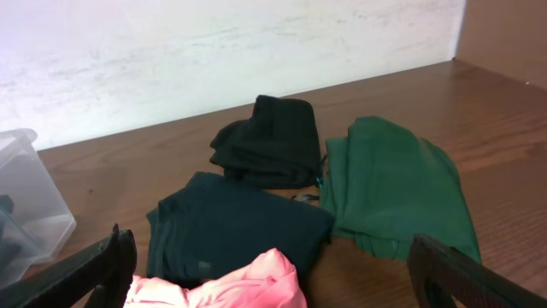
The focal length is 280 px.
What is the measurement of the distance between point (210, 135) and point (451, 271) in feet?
1.594

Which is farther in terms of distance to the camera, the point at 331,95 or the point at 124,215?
the point at 331,95

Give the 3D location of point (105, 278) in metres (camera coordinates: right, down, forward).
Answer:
(-0.048, 0.037, 0.080)

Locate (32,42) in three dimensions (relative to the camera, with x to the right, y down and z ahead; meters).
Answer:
(-0.434, -0.201, 0.501)

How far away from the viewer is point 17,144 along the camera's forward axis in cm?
29.6

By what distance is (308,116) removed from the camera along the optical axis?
41.3 centimetres

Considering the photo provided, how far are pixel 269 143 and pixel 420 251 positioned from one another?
282mm

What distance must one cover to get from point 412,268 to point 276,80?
21.91 inches

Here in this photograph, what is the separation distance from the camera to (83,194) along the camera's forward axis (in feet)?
1.421

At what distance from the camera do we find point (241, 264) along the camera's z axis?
10.10 inches

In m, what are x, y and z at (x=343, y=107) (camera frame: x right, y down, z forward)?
(0.138, -0.087, 0.531)

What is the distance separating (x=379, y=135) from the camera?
0.966 ft

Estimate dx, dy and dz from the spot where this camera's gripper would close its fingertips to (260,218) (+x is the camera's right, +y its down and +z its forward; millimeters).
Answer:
(-11, 33, 191)

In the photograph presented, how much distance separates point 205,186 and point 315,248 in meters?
0.156

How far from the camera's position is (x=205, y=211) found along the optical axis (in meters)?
0.311

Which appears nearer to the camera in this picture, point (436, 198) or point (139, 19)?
point (436, 198)

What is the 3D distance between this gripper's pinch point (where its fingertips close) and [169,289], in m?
0.176

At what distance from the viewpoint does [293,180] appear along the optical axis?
0.347m

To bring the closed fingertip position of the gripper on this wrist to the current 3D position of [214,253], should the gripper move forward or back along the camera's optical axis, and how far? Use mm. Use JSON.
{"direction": "forward", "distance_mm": 178}

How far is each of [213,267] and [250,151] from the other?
14.3 centimetres

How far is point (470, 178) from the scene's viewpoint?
13.05 inches

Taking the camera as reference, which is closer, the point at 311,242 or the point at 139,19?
the point at 311,242

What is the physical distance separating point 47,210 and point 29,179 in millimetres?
49

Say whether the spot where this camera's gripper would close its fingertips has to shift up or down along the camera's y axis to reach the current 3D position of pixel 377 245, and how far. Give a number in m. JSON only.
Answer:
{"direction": "down", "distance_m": 0.053}

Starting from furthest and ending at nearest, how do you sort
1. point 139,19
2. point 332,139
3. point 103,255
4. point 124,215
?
1. point 139,19
2. point 124,215
3. point 332,139
4. point 103,255

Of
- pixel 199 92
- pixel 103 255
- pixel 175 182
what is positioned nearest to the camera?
pixel 103 255

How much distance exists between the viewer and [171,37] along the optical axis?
1.754 ft
